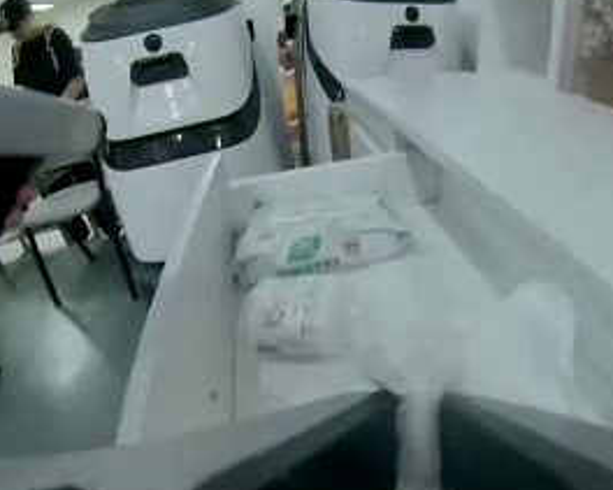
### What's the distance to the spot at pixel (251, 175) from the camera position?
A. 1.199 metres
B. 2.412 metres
A

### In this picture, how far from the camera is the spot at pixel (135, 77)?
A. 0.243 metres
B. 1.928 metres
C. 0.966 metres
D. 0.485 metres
C

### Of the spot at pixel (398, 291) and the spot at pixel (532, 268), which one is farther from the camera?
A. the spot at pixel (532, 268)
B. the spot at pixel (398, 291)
B

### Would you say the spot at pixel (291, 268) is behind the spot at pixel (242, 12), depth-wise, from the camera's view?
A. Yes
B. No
B

